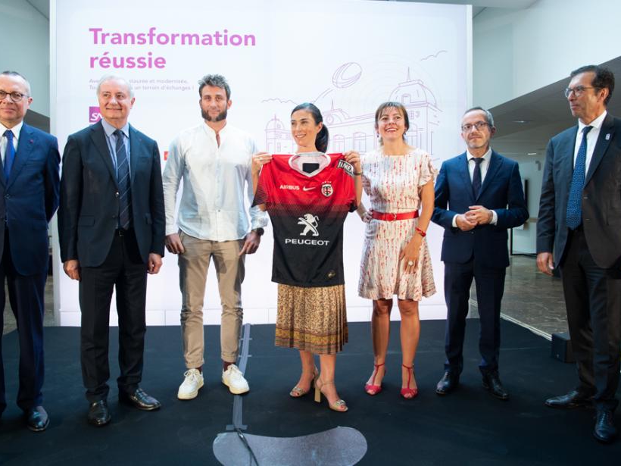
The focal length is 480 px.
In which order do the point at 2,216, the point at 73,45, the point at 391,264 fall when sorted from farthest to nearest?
the point at 73,45 > the point at 391,264 > the point at 2,216

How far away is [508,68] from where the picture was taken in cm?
691

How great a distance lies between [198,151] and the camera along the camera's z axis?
290cm

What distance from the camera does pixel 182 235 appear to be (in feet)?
9.65

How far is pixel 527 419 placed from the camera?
2.60 meters

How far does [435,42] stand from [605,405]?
12.0 ft

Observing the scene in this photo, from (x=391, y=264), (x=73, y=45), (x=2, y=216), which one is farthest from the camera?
(x=73, y=45)

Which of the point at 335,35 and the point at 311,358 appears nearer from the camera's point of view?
the point at 311,358

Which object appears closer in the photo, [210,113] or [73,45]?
[210,113]

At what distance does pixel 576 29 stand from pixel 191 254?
5.07m

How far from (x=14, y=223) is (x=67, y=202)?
0.26 metres

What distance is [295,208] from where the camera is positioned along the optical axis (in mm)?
2628

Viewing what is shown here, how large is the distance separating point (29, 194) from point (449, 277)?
2424 mm

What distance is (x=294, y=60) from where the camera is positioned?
4.65m

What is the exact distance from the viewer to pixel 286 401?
9.15 feet

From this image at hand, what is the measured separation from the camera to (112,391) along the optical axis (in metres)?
2.92

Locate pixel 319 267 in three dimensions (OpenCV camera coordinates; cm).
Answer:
(5, 18, 260)

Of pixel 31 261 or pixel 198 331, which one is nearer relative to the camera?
pixel 31 261

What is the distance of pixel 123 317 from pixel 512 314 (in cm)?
439

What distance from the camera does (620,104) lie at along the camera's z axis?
7.84 metres

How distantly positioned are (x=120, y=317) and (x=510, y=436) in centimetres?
214

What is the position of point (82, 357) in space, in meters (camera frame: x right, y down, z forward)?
(-1.21, 0.66, 2.52)

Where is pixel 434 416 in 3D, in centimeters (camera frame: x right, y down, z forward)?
(67, 100, 263)
